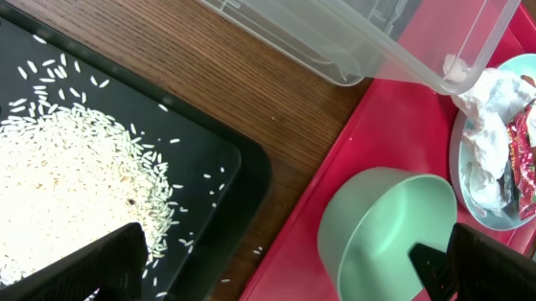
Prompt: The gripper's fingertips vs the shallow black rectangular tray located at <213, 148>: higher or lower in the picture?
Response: Lower.

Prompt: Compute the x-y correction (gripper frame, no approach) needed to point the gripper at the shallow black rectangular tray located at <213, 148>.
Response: 6.0 centimetres left and 3.5 centimetres down.

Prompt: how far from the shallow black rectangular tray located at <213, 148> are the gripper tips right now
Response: Roughly 13.7 centimetres.

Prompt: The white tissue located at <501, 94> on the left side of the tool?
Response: No.

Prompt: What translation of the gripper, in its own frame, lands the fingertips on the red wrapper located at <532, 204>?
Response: 24.6 centimetres right, 14.2 centimetres down and 18.6 centimetres forward.

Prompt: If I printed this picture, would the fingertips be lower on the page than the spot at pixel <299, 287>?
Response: No.

